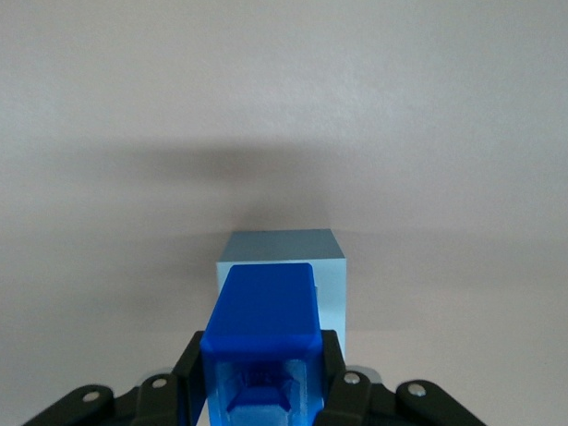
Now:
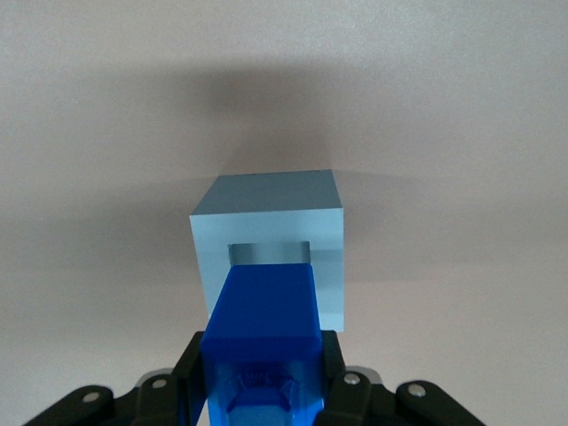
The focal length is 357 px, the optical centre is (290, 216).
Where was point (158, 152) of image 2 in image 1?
[181, 210]
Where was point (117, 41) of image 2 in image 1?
[158, 118]
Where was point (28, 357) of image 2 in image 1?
[19, 411]
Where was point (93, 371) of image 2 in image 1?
hidden
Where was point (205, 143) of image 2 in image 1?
[223, 204]
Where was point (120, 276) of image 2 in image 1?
[130, 324]
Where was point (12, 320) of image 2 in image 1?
[12, 370]
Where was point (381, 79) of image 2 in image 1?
[371, 157]
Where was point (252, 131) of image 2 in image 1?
[264, 195]
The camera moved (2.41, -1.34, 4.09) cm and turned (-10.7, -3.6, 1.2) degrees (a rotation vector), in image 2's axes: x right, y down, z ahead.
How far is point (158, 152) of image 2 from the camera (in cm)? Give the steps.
Match in image 1: (181, 210)
Lens distortion: small
Corrected for the turn = (181, 210) rotated by (10.7, 3.6, -1.2) degrees = (202, 145)
Parallax in x = 202 - 158 = 44 px
Pixels from centre = 202 - 290 = -88 px
Depth = (focal length × move right - pixels from centre × move ahead) / parallax = (357 × 2.41 - (-88) × 4.09) / 44 = (860.37 - (-359.92)) / 44 = 1220.29 / 44 = 27.7 cm
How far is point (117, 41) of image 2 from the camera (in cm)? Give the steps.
Match in image 1: (158, 118)
Lens distortion: small
Corrected for the turn = (158, 118) rotated by (10.7, 3.6, -1.2) degrees = (172, 47)
Parallax in x = 172 - 117 = 55 px
Pixels from centre = 172 - 290 = -118 px
Depth = (focal length × move right - pixels from centre × move ahead) / parallax = (357 × 2.41 - (-118) × 4.09) / 55 = (860.37 - (-482.62)) / 55 = 1342.99 / 55 = 24.4 cm
